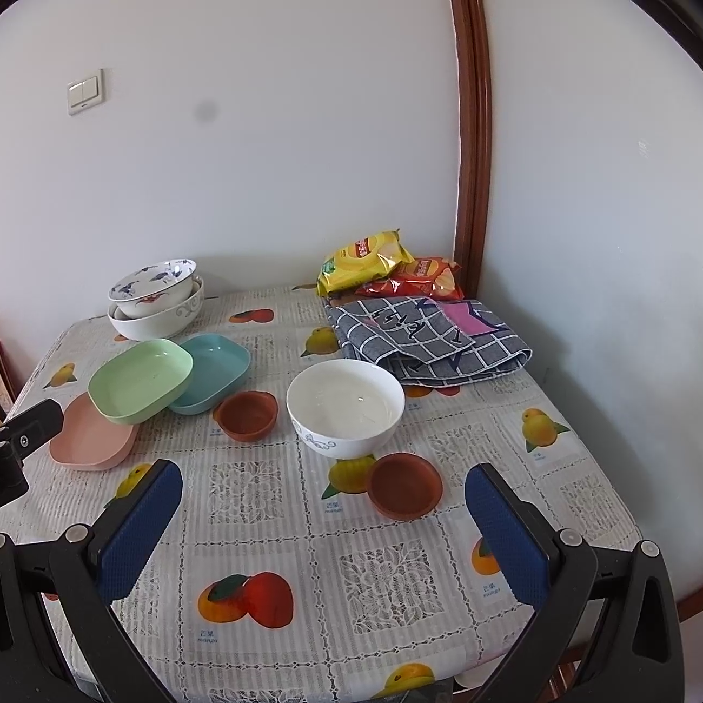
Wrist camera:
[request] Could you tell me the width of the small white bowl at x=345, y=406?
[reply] About 0.120 m, judging by the image.
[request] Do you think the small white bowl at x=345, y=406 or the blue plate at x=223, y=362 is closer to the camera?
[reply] I'd say the small white bowl.
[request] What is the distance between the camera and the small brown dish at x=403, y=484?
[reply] The camera is 0.298 m from the small brown dish at x=403, y=484.
